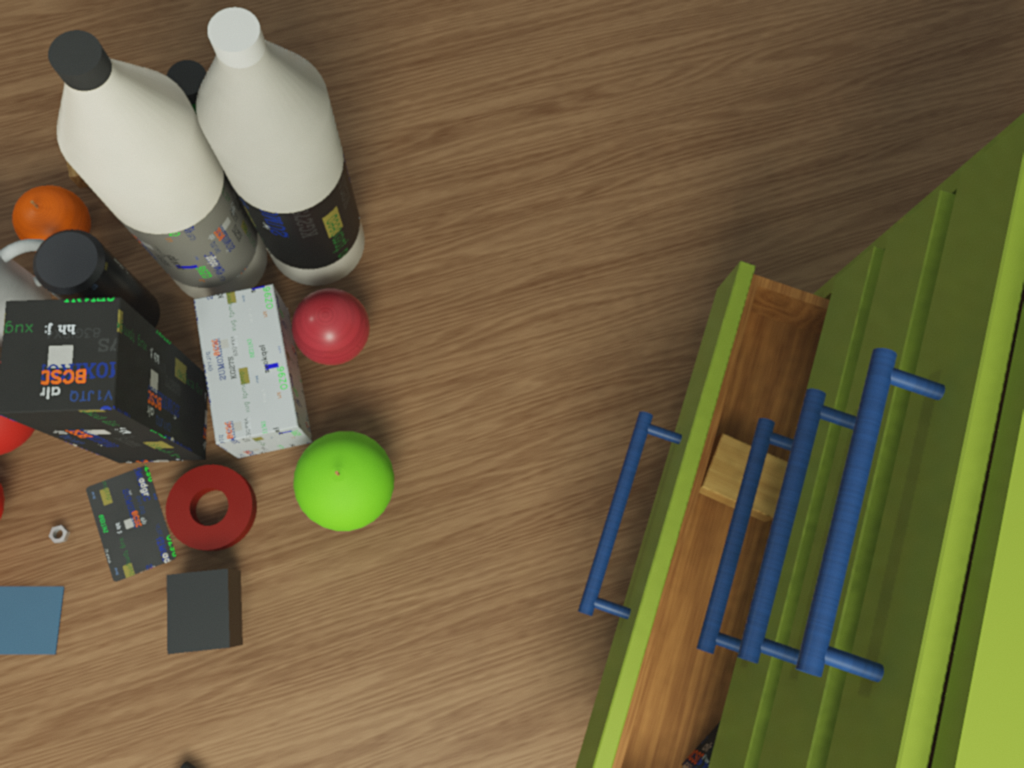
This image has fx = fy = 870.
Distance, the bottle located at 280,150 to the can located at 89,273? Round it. 0.20 metres.
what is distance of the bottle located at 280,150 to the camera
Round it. 0.57 metres.
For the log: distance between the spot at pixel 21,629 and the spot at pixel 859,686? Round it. 0.65 metres.
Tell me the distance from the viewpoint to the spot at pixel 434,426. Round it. 0.78 metres.
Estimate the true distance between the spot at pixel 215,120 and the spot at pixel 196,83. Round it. 0.12 metres.
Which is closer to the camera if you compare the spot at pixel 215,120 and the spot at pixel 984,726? The spot at pixel 984,726.
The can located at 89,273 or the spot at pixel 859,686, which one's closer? The spot at pixel 859,686.
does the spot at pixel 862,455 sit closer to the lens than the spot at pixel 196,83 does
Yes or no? Yes.
